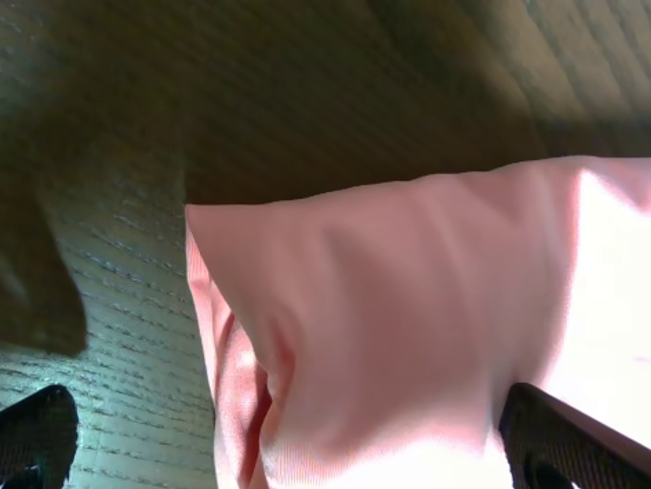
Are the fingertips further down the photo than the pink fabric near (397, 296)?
Yes.
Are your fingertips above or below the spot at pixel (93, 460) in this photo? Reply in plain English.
The fingertips appear above the spot at pixel (93, 460) in the photo.
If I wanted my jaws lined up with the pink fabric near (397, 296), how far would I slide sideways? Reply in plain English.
Seen from the wrist camera, the pink fabric near (397, 296) is offset from the fingertips by 23 mm right.
